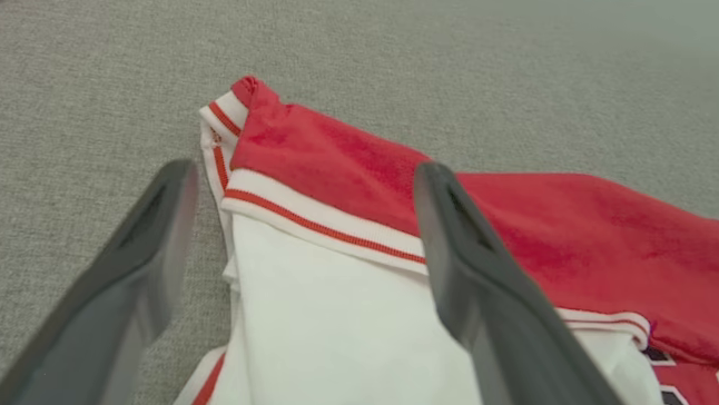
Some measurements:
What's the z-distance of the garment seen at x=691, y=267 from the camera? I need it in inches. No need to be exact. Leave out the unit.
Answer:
10
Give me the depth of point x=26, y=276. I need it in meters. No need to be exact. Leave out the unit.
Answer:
0.17
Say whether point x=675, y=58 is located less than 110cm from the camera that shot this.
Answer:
yes
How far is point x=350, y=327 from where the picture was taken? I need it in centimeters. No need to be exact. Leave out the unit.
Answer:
18
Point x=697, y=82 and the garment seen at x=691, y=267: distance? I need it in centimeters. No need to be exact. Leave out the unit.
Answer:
26
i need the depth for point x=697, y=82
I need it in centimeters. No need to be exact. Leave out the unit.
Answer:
46
